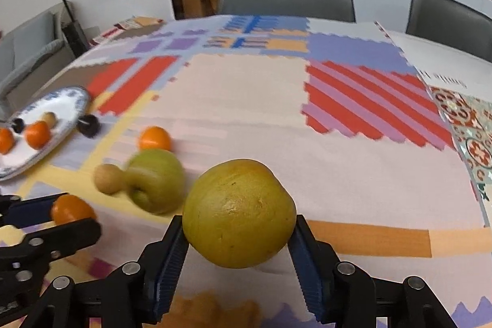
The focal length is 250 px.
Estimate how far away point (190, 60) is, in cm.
39.2
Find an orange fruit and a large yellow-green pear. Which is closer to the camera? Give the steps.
Orange fruit: pixel (69, 208), depth ≈ 12.8 cm
Large yellow-green pear: pixel (239, 215), depth ≈ 8.8 cm
Compare the depths: 8.8 < 12.8
Closer: large yellow-green pear
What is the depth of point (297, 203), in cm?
18.5
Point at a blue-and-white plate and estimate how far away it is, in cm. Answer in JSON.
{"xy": [69, 102], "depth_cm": 33.2}
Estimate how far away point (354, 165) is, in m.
0.20
